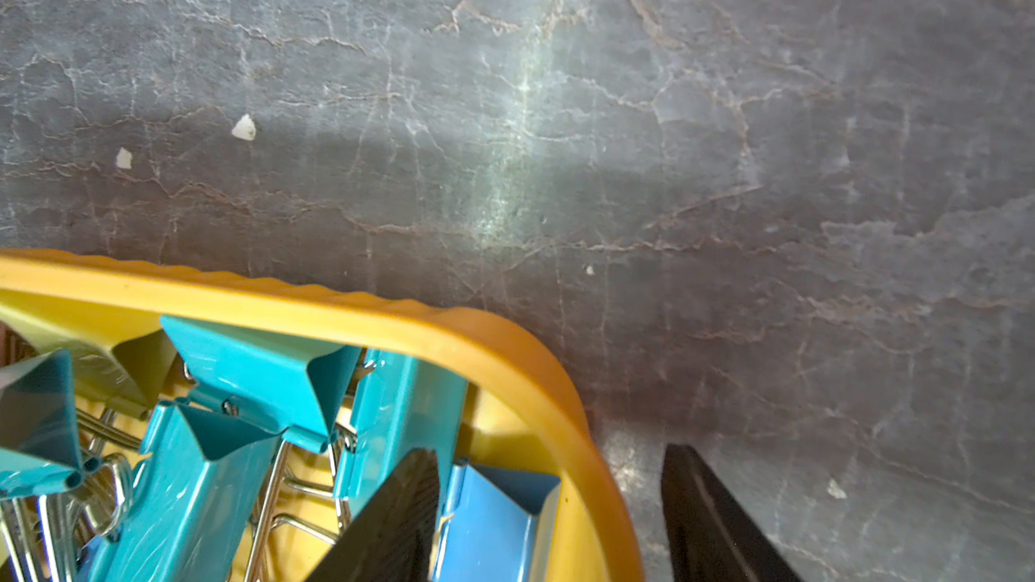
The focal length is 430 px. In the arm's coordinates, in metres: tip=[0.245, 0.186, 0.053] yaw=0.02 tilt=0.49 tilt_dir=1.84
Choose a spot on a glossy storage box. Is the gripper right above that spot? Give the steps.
Glossy storage box: pixel (528, 378)
Spot straight below the gripper: (565, 399)
Gap right in the picture ≈ 0.000 m
Gap up in the picture ≈ 0.027 m
Picture right, in the arm's axes = (cos(yaw), sin(yaw)) = (cos(0.02), sin(0.02)) = (1.000, 0.020)
Picture up, in the arm's axes = (-sin(yaw), cos(yaw)) = (-0.020, 1.000)
Move = gap right * picture right + gap up * picture up = 0.000 * (1.000, 0.020) + 0.027 * (-0.020, 1.000) = (-0.001, 0.027) m
Goal = tip + move = (0.245, 0.186) + (-0.001, 0.027) = (0.244, 0.213) m
Length of the move = sqrt((-0.001)^2 + 0.027^2) = 0.027 m
Lined up (within 0.02 m)? 0.027 >= 0.02, so no
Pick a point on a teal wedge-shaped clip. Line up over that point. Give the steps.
Teal wedge-shaped clip: pixel (164, 571)
Spot straight below the gripper: (565, 399)
Gap right in the picture ≈ -0.104 m
Gap up in the picture ≈ -0.034 m
Picture right, in the arm's axes = (cos(yaw), sin(yaw)) = (cos(0.02), sin(0.02)) = (1.000, 0.020)
Picture up, in the arm's axes = (-sin(yaw), cos(yaw)) = (-0.020, 1.000)
Move = gap right * picture right + gap up * picture up = -0.104 * (1.000, 0.020) + (-0.034) * (-0.020, 1.000) = (-0.103, -0.036) m
Goal = tip + move = (0.245, 0.186) + (-0.103, -0.036) = (0.142, 0.150) m
Length of the move = sqrt((-0.103)^2 + (-0.036)^2) = 0.109 m
Lined up before the move (within 0.02 m)? 0.109 >= 0.02, so no
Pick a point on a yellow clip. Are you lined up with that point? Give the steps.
Yellow clip: pixel (117, 341)
Spot straight below the gripper: (565, 399)
Gap right in the picture ≈ -0.131 m
Gap up in the picture ≈ 0.020 m
Picture right, in the arm's axes = (cos(yaw), sin(yaw)) = (cos(0.02), sin(0.02)) = (1.000, 0.020)
Picture up, in the arm's axes = (-sin(yaw), cos(yaw)) = (-0.020, 1.000)
Move = gap right * picture right + gap up * picture up = -0.131 * (1.000, 0.020) + 0.020 * (-0.020, 1.000) = (-0.131, 0.017) m
Goal = tip + move = (0.245, 0.186) + (-0.131, 0.017) = (0.114, 0.203) m
Length of the move = sqrt((-0.131)^2 + 0.017^2) = 0.132 m
Lined up (within 0.02 m)? 0.132 >= 0.02, so no
